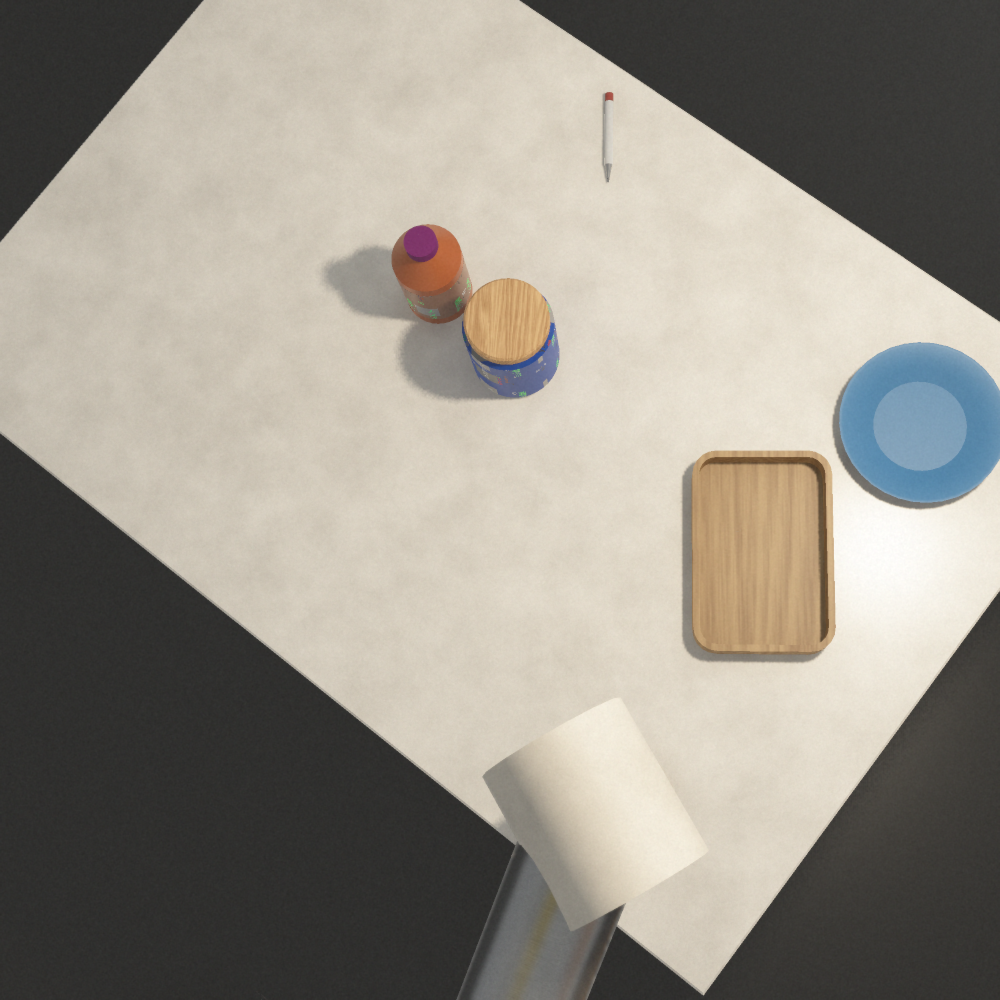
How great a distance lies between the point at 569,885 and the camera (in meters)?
0.96

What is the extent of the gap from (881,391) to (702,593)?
0.26 metres

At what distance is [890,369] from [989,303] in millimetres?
1082

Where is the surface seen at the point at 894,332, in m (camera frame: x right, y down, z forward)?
(0.376, -0.160, 1.483)

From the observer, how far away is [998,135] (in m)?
2.50

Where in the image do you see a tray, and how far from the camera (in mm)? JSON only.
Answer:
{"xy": [763, 552], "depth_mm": 1450}

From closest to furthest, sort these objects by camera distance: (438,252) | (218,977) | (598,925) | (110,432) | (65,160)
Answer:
(598,925) → (438,252) → (110,432) → (218,977) → (65,160)

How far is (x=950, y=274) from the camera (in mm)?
2465

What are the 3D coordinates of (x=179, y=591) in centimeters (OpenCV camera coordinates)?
(-51.0, 14.5, 247.3)

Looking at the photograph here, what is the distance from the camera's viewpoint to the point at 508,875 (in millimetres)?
1006

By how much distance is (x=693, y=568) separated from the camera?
142.9 centimetres

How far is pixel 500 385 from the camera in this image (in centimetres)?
146.1

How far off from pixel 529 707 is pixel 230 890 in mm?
1105

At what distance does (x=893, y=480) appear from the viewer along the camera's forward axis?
1.44 m

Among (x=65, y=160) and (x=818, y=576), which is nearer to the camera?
(x=818, y=576)

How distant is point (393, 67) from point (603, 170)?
9.57 inches

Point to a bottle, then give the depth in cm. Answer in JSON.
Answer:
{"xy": [432, 273], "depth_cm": 141.7}

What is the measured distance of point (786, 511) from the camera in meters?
1.46

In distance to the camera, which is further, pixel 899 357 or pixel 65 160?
pixel 65 160
